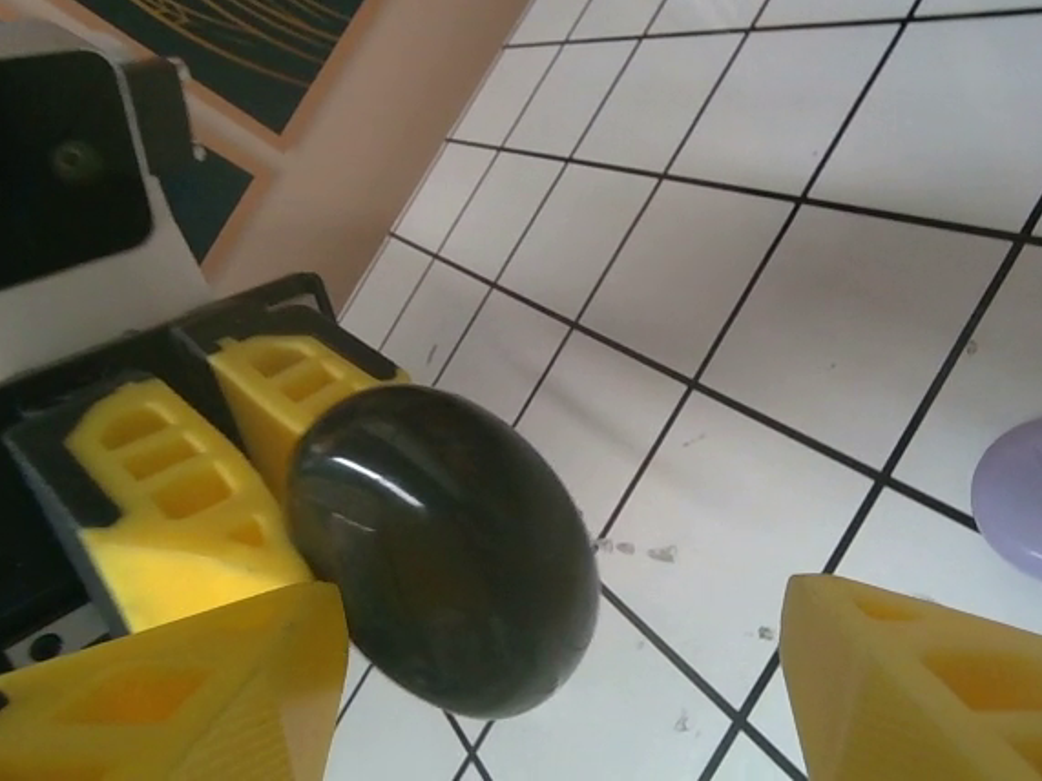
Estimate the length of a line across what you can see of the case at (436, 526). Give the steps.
Real span ≈ 4.6 cm
Opposite edges: (359, 397), (542, 702)
Span in pixels = sqrt((542 - 359)^2 + (702 - 397)^2) = 356 px
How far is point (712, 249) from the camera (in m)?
0.364
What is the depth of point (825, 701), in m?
0.079
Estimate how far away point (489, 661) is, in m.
0.088
